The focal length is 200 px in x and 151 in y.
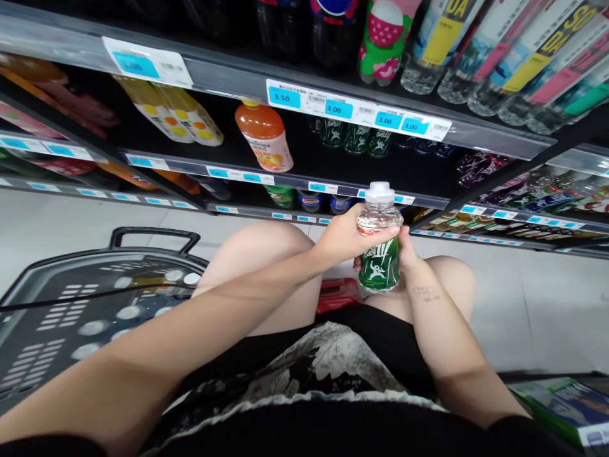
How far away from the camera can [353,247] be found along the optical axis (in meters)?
0.26

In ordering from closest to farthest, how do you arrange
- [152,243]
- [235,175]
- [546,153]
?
1. [546,153]
2. [235,175]
3. [152,243]

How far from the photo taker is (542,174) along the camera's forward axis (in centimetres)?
32.9

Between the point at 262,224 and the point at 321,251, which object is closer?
the point at 321,251

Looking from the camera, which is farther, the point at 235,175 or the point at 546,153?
the point at 235,175

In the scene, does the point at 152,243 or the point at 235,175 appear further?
the point at 152,243

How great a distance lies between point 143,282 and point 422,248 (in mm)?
1059

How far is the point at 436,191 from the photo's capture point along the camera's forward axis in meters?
1.11

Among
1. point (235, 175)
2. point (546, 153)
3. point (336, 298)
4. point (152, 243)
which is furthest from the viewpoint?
point (152, 243)

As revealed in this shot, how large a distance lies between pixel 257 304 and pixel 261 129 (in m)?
0.41

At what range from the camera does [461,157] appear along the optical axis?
20.32 inches

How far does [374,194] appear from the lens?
0.808ft

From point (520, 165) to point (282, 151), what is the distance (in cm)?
51.0

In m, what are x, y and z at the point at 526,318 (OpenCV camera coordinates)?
(1.122, 0.633, 0.749)

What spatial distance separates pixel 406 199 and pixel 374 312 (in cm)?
40.9

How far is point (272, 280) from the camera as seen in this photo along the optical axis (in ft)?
0.88

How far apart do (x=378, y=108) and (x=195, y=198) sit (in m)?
0.83

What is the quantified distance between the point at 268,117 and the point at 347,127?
208mm

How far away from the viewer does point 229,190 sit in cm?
88.5

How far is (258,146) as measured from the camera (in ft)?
1.55

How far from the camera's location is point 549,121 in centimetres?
22.3

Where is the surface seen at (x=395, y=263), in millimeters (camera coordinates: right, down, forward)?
(140, 74, 294)

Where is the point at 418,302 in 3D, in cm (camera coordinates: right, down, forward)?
(17.9, 16.0, 29.0)
